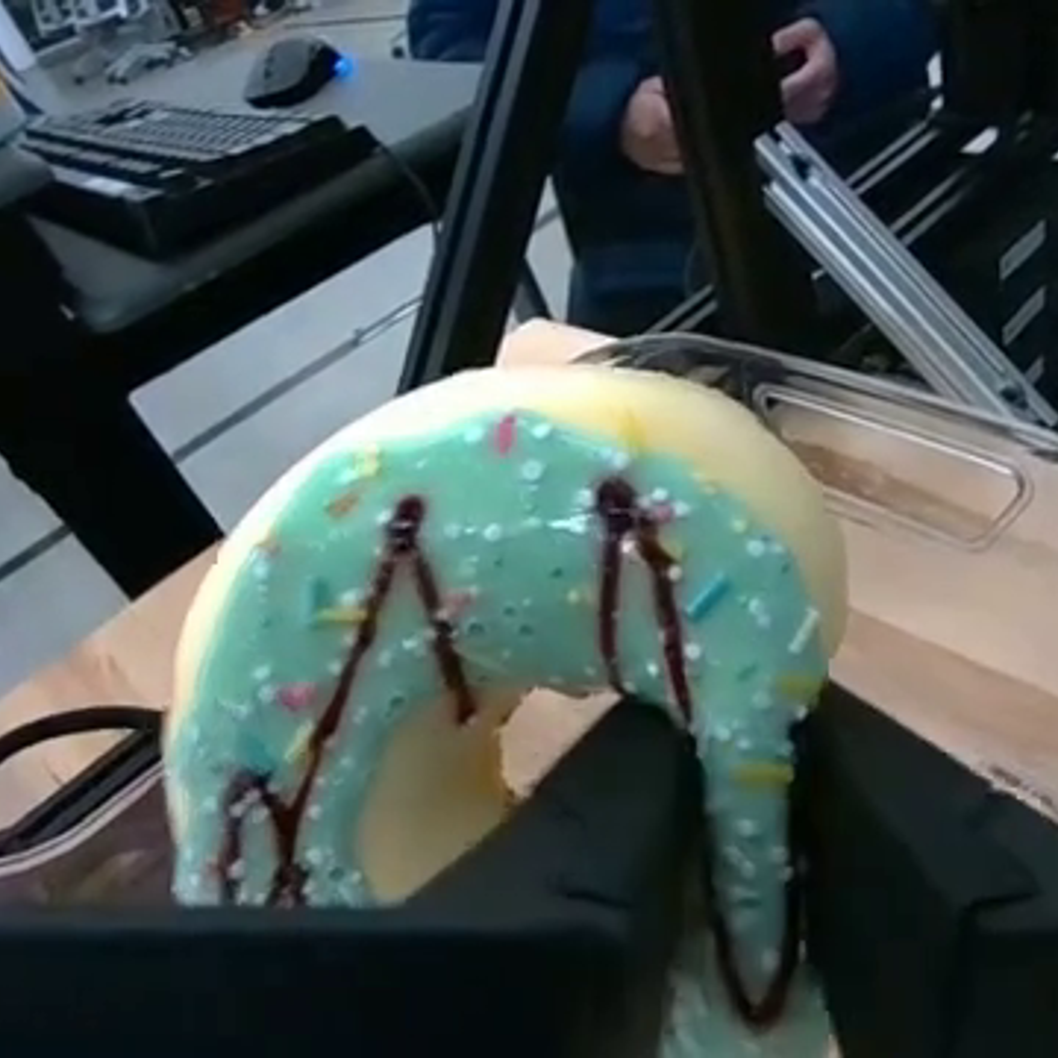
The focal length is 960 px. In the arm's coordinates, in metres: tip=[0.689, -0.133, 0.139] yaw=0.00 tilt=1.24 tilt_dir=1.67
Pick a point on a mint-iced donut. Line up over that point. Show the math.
Mint-iced donut: at (509, 662)
Where the gripper would land: (737, 704)
Error right in the image ≈ -0.018 m
Error up in the image ≈ -0.010 m, ignoring height (the point only appears above the landing spot because of the viewpoint)
Image right, in the arm's axes = (cos(yaw), sin(yaw)) = (cos(0.00), sin(0.00)) = (1.000, 0.000)
Image up, in the arm's axes = (-sin(yaw), cos(yaw)) = (0.000, 1.000)
Move = error right × image right + error up × image up = -0.018 × (1.000, 0.000) + (-0.010) × (0.000, 1.000) = (-0.018, -0.010) m
Target = tip + move = (0.689, -0.133) + (-0.018, -0.010) = (0.671, -0.143) m
Distance to move = √((-0.018)² + (-0.010)²) = 0.021 m
Lined up before the move (within 0.02 m)? 0.021 ≥ 0.02, so no
